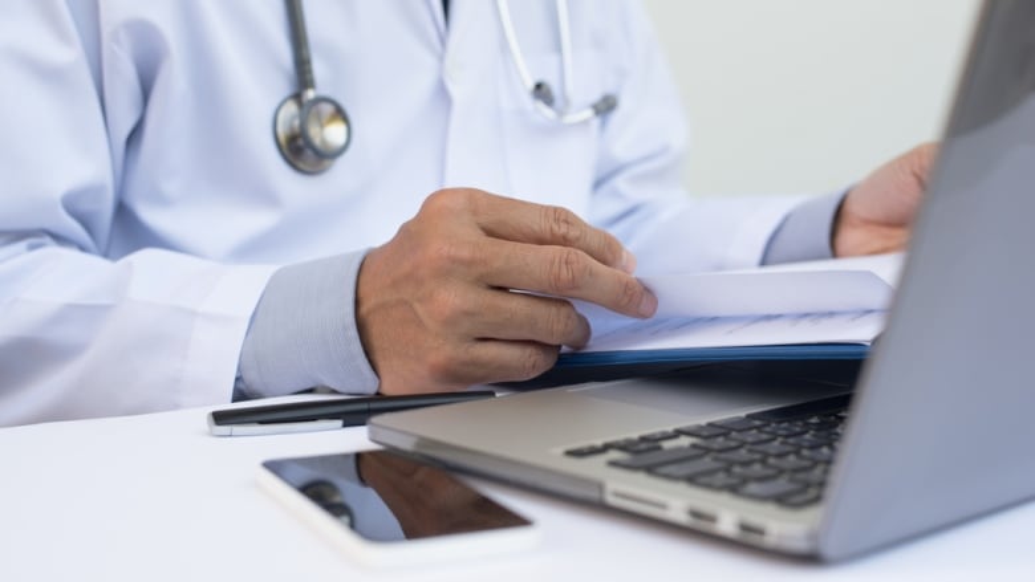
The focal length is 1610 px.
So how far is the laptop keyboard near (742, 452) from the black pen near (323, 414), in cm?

Best guess: 23.9 cm.

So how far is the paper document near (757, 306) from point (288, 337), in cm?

Best guess: 27.7 cm.

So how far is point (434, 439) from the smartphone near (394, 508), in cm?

Best guess: 6.3 cm.

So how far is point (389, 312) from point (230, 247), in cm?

Best guess: 28.1 cm.

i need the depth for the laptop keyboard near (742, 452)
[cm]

61.4 cm from the camera.

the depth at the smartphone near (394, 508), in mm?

The depth is 598 mm.

